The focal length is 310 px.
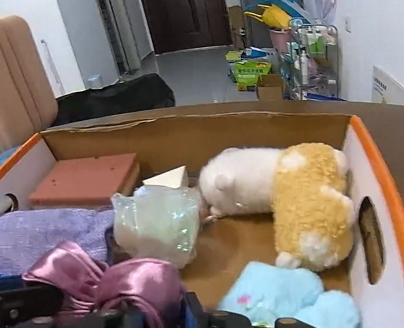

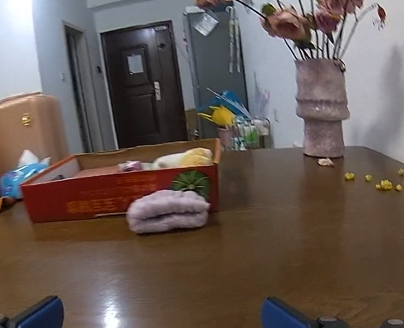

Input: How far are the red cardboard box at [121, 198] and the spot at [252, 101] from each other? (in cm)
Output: 267 cm
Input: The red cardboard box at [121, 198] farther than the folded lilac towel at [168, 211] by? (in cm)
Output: 6 cm
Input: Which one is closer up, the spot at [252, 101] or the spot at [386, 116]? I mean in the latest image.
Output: The spot at [386, 116]
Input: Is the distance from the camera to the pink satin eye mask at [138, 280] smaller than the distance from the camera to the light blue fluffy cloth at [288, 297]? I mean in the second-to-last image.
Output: Yes
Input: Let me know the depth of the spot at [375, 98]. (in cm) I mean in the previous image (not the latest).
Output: 120 cm
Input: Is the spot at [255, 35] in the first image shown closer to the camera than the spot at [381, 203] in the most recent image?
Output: No
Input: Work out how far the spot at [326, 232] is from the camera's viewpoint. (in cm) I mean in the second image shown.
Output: 36 cm
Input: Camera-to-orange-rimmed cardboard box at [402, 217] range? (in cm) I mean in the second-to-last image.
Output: 14 cm
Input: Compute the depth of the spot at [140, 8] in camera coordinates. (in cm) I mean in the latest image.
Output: 457 cm
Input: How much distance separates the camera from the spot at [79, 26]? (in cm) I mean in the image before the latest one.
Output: 258 cm
